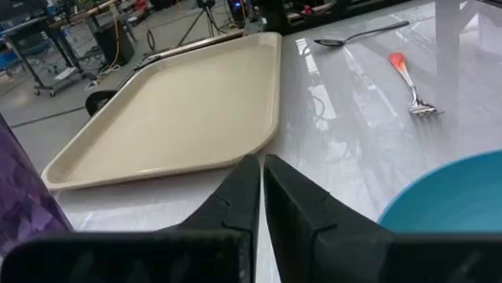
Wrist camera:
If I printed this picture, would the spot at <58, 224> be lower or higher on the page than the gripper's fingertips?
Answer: Lower
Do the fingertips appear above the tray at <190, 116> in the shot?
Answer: No
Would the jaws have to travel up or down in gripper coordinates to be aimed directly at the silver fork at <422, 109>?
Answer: Down
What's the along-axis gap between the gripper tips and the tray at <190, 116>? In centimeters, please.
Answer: 37.4 cm
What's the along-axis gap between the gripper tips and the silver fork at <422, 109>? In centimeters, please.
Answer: 22.6 cm
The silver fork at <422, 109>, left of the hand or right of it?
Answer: Right
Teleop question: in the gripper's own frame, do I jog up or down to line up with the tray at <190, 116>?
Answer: Down
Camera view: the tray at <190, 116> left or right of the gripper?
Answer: Left
